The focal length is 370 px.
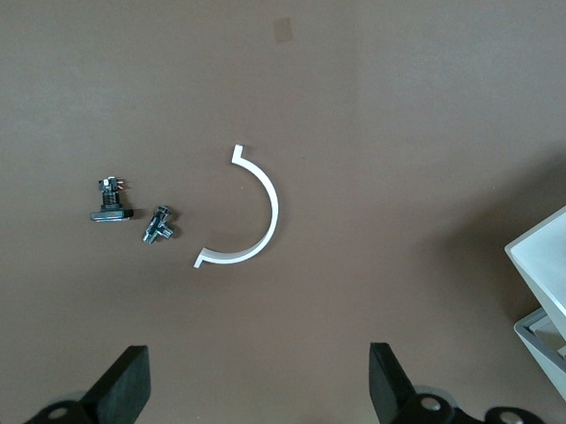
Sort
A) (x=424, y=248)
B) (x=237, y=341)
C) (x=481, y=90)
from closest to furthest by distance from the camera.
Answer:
(x=481, y=90), (x=424, y=248), (x=237, y=341)

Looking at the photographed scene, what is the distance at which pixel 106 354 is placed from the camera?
635mm

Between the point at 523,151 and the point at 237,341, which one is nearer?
the point at 523,151

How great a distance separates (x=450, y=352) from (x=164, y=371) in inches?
18.91

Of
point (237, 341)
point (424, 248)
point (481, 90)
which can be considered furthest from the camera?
point (237, 341)

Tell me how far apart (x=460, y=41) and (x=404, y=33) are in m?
0.077

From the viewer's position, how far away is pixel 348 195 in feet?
1.831

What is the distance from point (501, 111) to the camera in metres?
0.522

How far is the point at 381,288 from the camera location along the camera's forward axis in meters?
0.587

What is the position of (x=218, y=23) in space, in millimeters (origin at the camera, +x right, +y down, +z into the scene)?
(-90, -262, 515)

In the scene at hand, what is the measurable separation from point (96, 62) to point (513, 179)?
62.9cm

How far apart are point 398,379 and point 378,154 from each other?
45.8 centimetres

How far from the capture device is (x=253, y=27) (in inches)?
20.23

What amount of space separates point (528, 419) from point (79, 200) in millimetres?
621

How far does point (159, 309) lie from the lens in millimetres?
612

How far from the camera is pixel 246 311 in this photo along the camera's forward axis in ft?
1.989

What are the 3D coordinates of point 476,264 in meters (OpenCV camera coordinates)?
(0.300, 0.082, 0.572)

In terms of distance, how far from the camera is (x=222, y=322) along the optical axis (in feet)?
2.009

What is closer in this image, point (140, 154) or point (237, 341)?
point (140, 154)

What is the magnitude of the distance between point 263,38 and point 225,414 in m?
0.616

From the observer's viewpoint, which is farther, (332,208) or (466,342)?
(466,342)

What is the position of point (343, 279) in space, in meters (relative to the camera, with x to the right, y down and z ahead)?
(0.095, 0.106, 0.587)

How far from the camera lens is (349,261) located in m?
0.580
